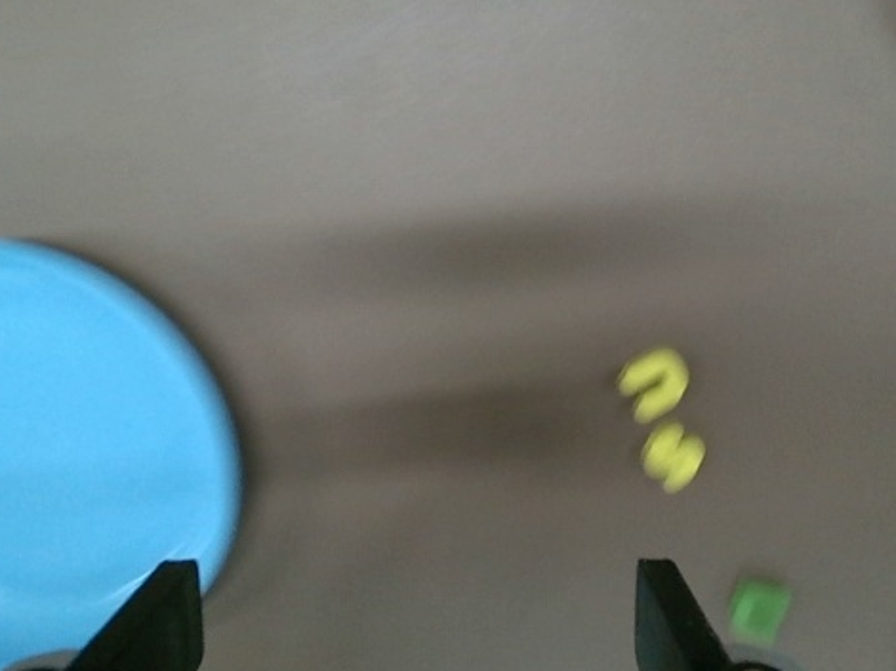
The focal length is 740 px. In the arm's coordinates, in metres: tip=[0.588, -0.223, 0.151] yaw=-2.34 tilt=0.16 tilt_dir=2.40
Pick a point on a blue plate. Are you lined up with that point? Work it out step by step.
Blue plate: at (44, 445)
Going straight down, the gripper lands at: (441, 348)
Offset right in the image ≈ -0.177 m
Offset up in the image ≈ -0.039 m
Image right, in the arm's axes = (cos(yaw), sin(yaw)) = (cos(-2.34), sin(-2.34)) = (-0.696, -0.718)
Image up, in the arm's axes = (-sin(yaw), cos(yaw)) = (0.718, -0.696)
Move = offset right × image right + offset up × image up = -0.177 × (-0.696, -0.718) + (-0.039) × (0.718, -0.696) = (0.095, 0.154) m
New position = tip + move = (0.588, -0.223) + (0.095, 0.154) = (0.683, -0.069) m
Distance to move = √(0.095² + 0.154²) = 0.181 m
Lined up (within 0.02 m)? 0.181 ≥ 0.02, so no
